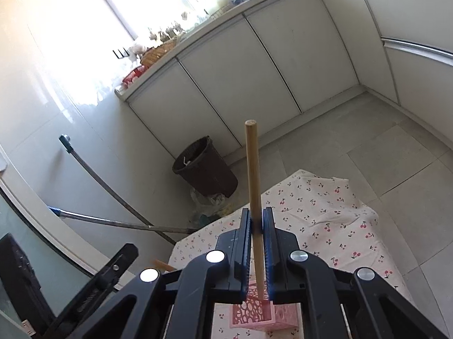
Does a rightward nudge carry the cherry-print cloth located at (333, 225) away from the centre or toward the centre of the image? away from the centre
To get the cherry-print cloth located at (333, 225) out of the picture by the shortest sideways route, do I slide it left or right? right
